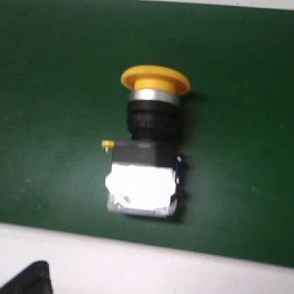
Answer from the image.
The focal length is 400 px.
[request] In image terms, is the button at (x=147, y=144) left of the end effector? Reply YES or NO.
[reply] YES
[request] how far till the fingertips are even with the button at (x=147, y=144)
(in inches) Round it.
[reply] 4 in
